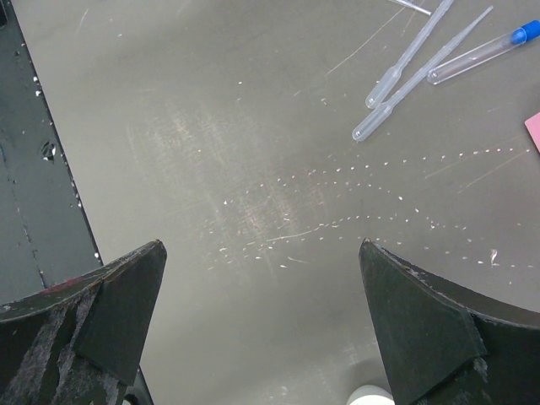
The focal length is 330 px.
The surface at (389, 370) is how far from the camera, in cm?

Approximately 11.6 centimetres.

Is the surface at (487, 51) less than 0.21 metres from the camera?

no

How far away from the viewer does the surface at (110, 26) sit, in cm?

I'd say 33.7 centimetres.

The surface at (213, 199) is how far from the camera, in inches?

Approximately 11.8 inches.

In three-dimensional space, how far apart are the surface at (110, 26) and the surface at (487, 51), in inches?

They're about 14.0 inches apart.

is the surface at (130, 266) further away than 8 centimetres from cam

yes

